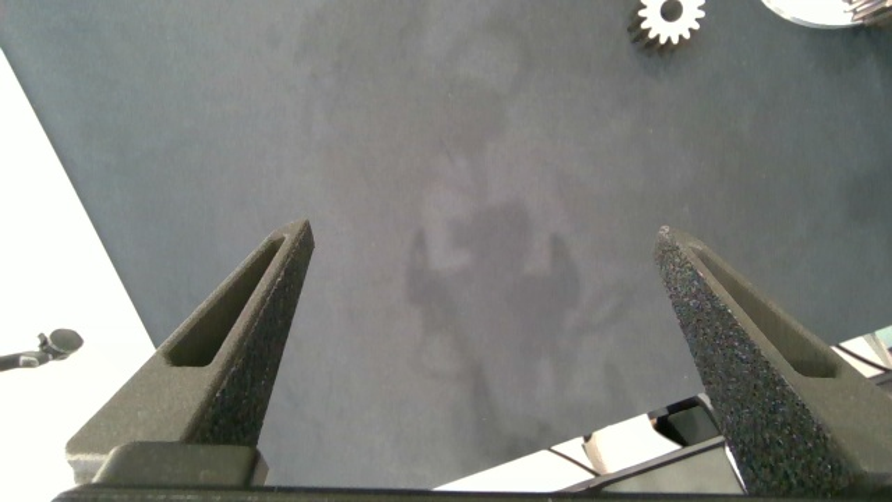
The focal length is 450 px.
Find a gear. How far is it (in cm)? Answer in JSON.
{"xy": [664, 23], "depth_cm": 30.0}
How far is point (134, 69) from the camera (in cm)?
34.8
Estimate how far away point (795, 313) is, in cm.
34.0
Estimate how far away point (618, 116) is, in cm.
33.0
